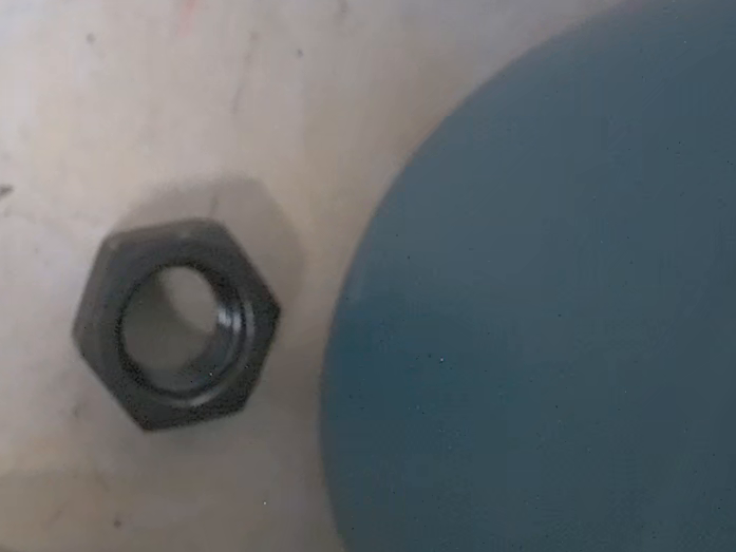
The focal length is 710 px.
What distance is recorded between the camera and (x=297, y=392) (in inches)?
3.77

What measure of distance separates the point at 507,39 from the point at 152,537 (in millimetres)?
75

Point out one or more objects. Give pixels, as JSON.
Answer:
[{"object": "teal storage box", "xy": [659, 391]}]

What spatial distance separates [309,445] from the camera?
0.322ft

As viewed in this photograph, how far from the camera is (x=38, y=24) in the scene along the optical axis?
0.08 m

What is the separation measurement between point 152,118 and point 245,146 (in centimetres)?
1.2

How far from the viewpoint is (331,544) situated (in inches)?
4.02

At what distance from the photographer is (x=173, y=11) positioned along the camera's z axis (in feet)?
0.27

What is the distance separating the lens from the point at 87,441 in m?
0.08

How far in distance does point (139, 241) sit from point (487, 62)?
0.05 m

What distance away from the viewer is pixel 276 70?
90 mm

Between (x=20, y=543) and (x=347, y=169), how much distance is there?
0.202ft

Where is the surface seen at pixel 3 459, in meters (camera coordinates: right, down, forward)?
(-0.045, 0.021, 0.079)

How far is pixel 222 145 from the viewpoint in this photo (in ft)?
0.29

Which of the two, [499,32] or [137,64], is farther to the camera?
[499,32]

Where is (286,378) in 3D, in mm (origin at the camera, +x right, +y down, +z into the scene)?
(-11, 13, 95)

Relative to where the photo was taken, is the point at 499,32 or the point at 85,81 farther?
the point at 499,32
